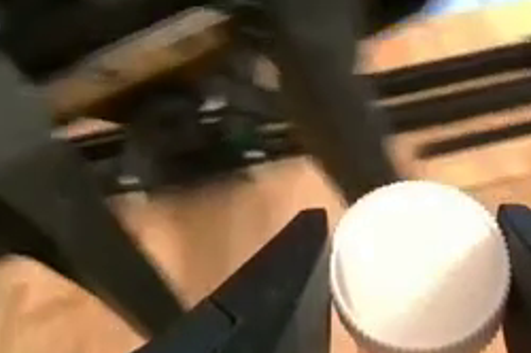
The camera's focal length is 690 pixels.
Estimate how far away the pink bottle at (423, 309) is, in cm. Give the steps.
Real size ≈ 2.1 cm
Endpoints: (336, 309), (502, 309)
Size in the image = 502 - 336 = 166 px
Distance from the camera = focal length × real size / size in the image = 690 × 2.1 / 166 = 8.7 cm
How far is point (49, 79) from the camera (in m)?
0.147
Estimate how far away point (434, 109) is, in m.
0.611
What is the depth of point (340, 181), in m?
0.145
